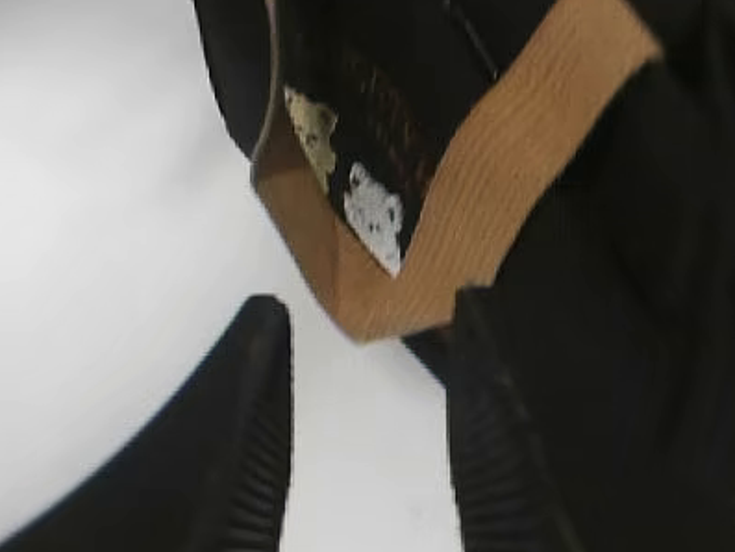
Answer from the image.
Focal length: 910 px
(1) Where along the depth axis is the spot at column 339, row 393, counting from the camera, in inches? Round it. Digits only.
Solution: 14
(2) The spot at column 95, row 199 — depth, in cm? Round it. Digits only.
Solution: 42
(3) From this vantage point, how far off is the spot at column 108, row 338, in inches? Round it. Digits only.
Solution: 15
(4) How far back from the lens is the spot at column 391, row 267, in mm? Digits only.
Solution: 245
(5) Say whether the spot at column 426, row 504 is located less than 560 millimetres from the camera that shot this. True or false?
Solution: True.
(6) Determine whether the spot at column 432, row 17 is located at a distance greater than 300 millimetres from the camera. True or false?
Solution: False.
